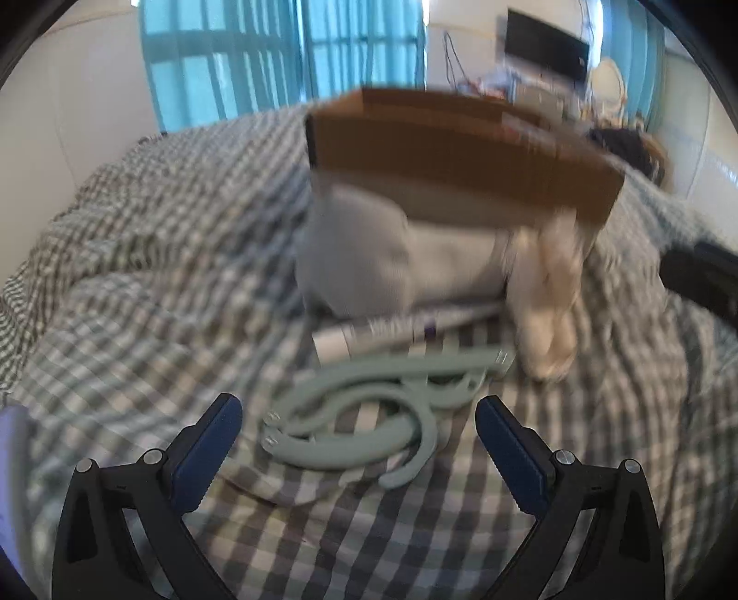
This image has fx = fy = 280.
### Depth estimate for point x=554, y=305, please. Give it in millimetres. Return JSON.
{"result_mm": 133}

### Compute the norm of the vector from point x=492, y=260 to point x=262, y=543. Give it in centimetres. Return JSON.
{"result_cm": 19.2}

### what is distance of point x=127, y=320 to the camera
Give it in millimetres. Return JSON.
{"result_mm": 162}

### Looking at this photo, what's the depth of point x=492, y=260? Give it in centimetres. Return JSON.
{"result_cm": 15.1}

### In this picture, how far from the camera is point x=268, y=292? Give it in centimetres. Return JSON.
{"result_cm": 19.7}

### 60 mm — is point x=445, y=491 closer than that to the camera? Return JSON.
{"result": false}

